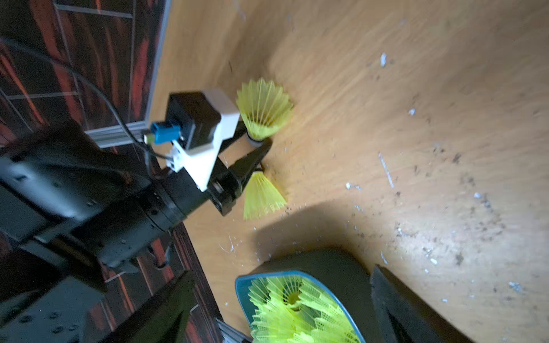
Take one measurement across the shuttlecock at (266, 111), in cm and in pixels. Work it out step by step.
Physical size ≈ 7.0 cm
Opposite edges: (253, 81), (276, 132)
Apparent size = √((276 − 253)² + (132 − 81)²) = 56 px
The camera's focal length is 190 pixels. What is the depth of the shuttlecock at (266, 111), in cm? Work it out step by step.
Distance = focal length × physical size ÷ apparent size = 190 × 7.0 ÷ 56 = 23.8 cm
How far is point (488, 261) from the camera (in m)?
0.143
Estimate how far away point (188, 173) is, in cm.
21.1
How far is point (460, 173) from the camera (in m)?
0.140
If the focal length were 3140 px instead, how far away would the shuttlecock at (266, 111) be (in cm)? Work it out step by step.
Distance = focal length × physical size ÷ apparent size = 3140 × 7.0 ÷ 56 = 392.5 cm
